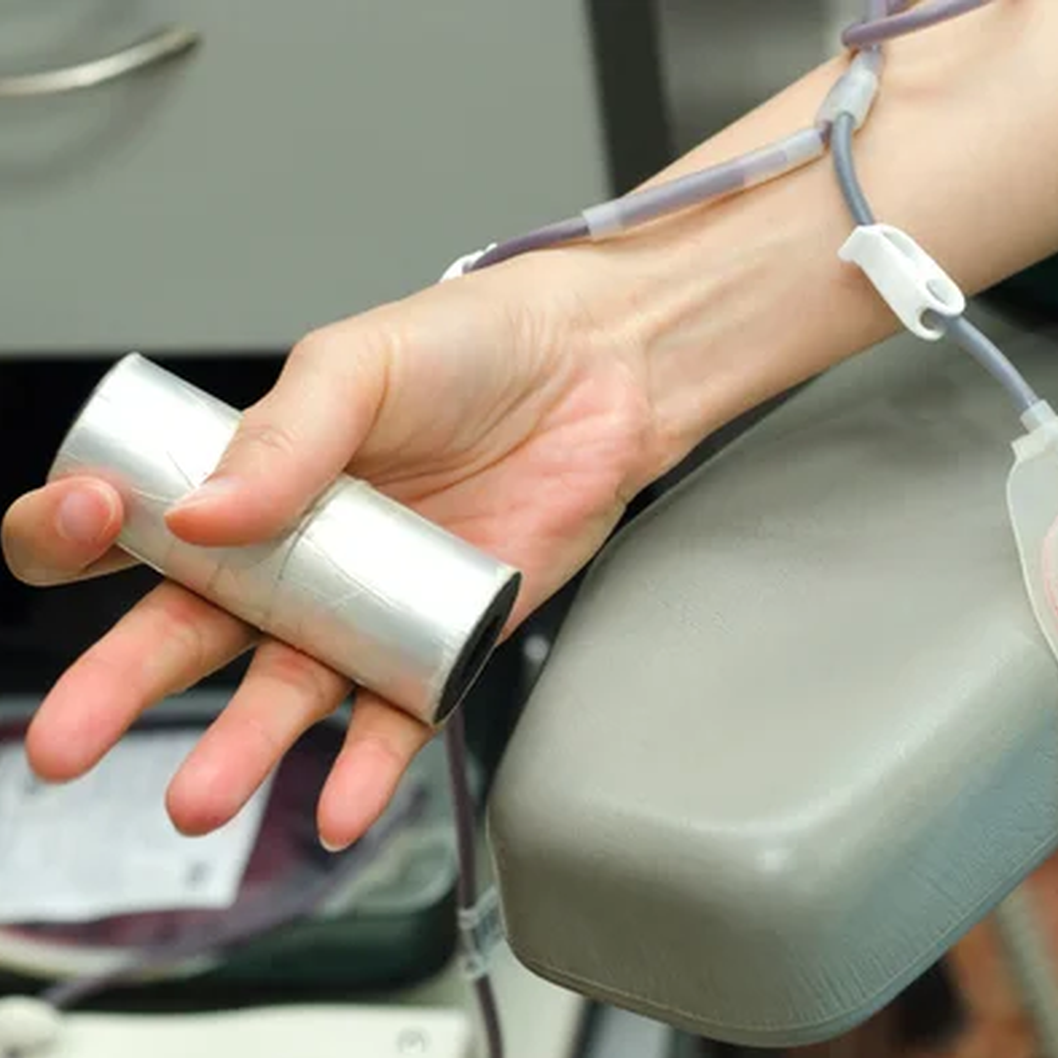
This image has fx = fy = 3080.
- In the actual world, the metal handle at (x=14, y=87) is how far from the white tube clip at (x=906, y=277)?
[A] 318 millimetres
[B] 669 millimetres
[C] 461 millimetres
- C
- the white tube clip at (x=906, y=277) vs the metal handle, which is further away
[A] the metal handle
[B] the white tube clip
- A
